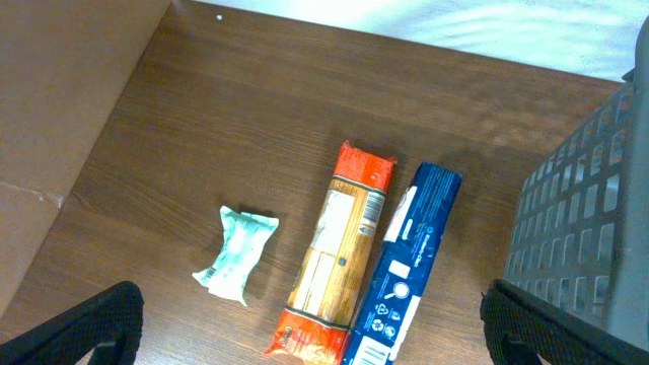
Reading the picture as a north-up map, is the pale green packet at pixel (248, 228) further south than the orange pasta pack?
No.
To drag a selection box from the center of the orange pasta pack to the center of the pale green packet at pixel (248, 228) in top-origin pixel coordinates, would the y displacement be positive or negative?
Negative.
